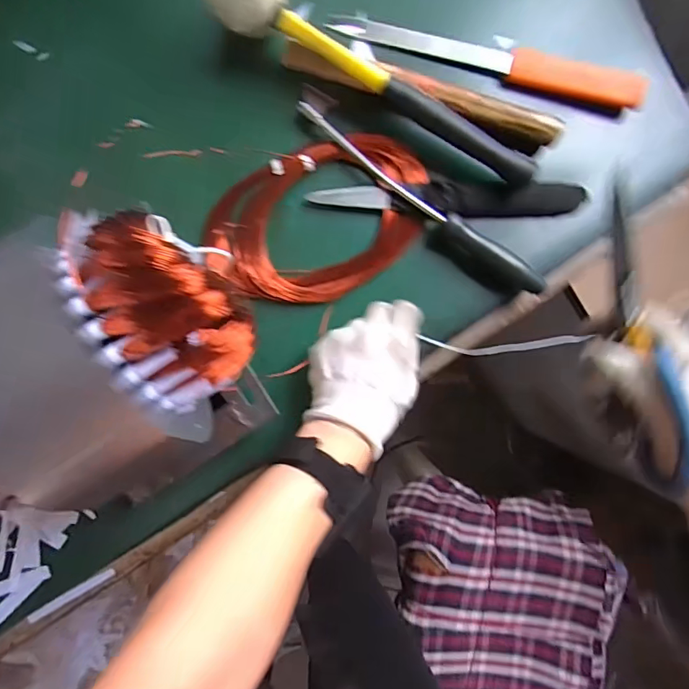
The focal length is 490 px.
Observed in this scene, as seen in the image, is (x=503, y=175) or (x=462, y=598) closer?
(x=503, y=175)

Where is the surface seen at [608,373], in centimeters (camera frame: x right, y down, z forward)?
(15.4, 1.7, 28.4)

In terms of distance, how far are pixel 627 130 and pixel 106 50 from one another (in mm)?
461

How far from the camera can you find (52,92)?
0.41 metres

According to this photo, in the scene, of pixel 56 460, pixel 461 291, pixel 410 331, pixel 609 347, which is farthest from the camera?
pixel 461 291

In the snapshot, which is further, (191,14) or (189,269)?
(191,14)

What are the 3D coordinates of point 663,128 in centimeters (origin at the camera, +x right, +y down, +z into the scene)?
(27.4, -18.6, 41.8)

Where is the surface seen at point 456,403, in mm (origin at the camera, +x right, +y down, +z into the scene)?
(297, 155, 1284)

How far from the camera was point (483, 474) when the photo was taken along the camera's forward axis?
1252 mm

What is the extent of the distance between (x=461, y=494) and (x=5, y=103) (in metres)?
0.78

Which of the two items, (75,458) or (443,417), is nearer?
(75,458)

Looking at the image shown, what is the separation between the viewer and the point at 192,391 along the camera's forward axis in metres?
0.27

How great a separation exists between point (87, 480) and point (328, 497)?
0.470ft

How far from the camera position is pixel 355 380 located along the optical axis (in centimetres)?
35.3

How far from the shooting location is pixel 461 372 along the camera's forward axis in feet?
4.19

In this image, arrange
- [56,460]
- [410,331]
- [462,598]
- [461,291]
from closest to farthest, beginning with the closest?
[56,460], [410,331], [461,291], [462,598]

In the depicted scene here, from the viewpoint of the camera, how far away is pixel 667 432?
10.41 inches

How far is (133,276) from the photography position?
9.31 inches

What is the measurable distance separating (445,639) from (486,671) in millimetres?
83

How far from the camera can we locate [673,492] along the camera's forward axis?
278mm

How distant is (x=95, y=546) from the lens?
16.04 inches

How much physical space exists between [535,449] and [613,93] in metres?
0.94

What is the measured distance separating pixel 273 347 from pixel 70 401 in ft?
0.63
